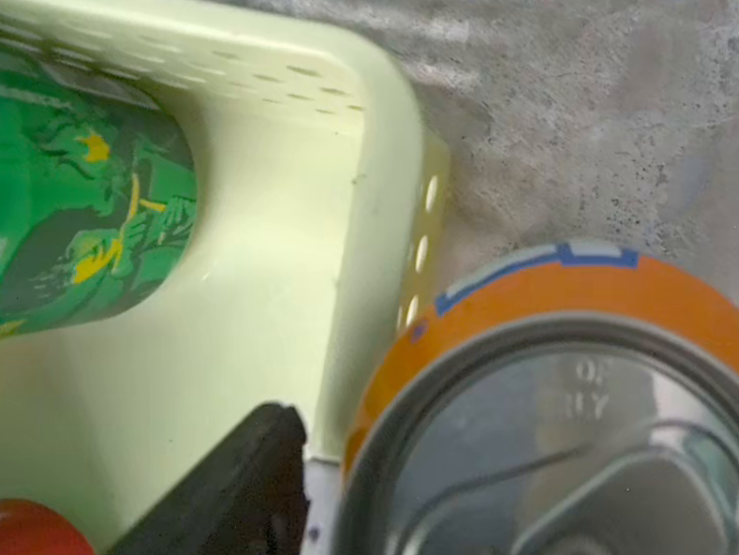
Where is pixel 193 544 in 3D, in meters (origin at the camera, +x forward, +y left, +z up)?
(0.083, 0.018, -0.026)

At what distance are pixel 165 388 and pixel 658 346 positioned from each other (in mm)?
163

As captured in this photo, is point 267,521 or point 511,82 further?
point 511,82

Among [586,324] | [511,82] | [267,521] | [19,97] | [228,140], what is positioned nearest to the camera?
[586,324]

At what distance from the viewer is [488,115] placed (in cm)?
18.0

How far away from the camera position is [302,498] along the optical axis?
0.10 metres

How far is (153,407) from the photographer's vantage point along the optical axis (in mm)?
209

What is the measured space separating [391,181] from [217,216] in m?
0.11

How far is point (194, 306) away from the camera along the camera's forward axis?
20.5 centimetres

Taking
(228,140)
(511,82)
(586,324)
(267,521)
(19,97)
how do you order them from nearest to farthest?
(586,324)
(267,521)
(19,97)
(511,82)
(228,140)

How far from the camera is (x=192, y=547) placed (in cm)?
8.2

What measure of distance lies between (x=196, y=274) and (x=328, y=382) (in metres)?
0.10

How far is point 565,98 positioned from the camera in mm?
172

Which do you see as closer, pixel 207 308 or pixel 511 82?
pixel 511 82

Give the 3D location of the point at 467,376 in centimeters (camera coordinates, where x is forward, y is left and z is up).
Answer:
(7.9, -1.2, -1.1)

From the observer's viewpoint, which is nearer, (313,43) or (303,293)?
(313,43)

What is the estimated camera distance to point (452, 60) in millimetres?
183

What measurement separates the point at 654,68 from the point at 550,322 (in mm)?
122

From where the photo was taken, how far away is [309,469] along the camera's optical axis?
11.2 cm

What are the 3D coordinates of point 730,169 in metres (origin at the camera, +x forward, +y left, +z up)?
(0.158, -0.100, 0.027)

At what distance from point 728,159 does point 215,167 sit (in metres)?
0.15

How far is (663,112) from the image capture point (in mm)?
163
